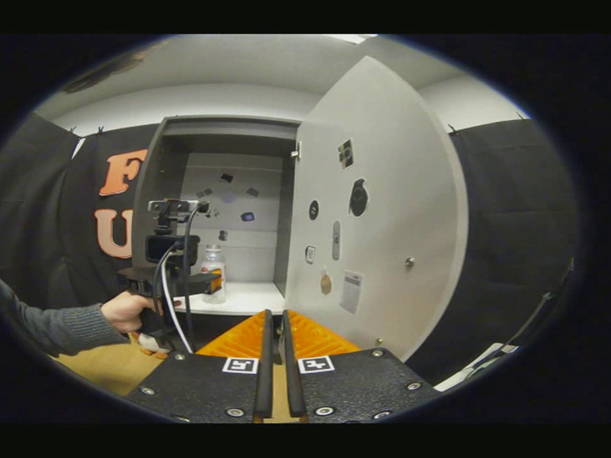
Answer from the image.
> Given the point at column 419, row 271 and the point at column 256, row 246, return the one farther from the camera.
The point at column 256, row 246
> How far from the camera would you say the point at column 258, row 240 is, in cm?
77.6 cm
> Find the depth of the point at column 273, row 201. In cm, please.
78.6 cm
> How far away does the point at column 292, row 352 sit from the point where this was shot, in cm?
8.7 cm
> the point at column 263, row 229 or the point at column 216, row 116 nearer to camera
The point at column 216, row 116
